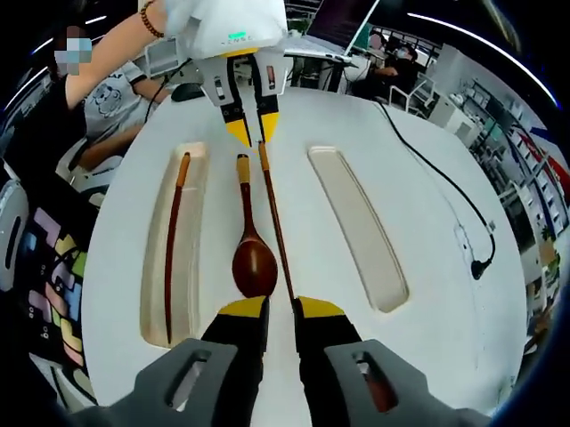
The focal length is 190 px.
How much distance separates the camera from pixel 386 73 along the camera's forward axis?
125.5 centimetres

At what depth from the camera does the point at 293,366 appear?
125 millimetres

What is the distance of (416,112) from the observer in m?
2.23

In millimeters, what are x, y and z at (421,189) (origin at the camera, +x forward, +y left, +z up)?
(266, -248, 42)

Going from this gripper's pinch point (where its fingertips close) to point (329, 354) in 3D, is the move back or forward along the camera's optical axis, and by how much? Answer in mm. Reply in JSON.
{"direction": "back", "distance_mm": 75}

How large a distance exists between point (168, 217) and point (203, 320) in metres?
0.12

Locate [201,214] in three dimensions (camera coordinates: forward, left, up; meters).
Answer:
(0.193, 0.088, -0.001)

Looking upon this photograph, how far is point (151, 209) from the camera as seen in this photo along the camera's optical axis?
0.19m

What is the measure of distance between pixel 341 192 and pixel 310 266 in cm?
10.8

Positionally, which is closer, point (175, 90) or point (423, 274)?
point (423, 274)

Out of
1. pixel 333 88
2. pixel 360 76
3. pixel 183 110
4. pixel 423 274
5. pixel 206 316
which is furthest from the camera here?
pixel 360 76

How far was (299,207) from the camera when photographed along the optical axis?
21.3cm

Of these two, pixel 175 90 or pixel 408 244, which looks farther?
pixel 175 90

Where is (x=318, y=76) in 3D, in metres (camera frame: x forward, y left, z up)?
(1.787, -0.433, 1.652)

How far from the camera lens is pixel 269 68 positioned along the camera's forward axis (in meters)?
0.14

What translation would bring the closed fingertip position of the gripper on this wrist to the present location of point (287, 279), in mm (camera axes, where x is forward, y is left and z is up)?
(41, 7, -6)

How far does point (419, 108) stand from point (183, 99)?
345.5 cm

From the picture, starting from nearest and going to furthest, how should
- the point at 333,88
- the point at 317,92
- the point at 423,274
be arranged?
the point at 423,274
the point at 317,92
the point at 333,88

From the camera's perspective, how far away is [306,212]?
21.1cm

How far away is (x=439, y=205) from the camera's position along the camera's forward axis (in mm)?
255

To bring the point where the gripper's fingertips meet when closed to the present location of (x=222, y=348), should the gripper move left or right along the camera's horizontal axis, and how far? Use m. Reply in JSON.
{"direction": "left", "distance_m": 0.034}

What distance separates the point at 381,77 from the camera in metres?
1.30

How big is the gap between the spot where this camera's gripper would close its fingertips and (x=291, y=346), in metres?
0.06

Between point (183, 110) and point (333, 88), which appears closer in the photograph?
point (183, 110)

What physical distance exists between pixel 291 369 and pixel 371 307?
100mm

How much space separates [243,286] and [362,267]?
12.2cm

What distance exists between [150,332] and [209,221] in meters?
0.13
